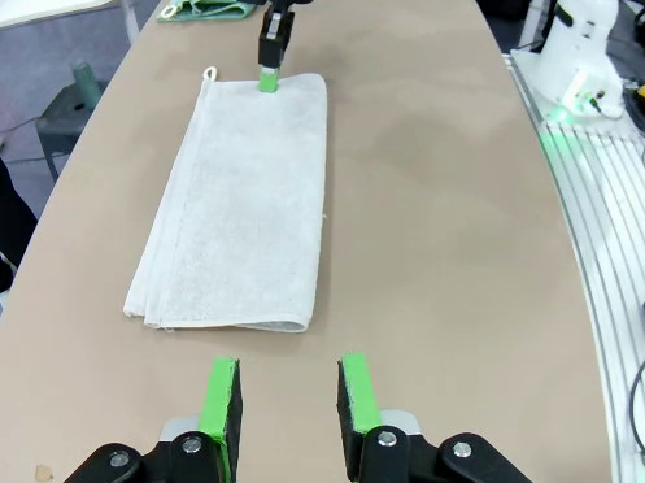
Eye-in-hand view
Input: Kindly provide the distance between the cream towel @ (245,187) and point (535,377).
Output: About 13.7 in.
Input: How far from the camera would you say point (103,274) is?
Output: About 17.1 in.
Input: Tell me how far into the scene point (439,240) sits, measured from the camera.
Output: About 18.3 in.
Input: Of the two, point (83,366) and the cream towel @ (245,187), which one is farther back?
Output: The cream towel @ (245,187).
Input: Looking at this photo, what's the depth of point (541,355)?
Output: About 15.5 in.
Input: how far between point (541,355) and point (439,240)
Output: About 6.0 in.
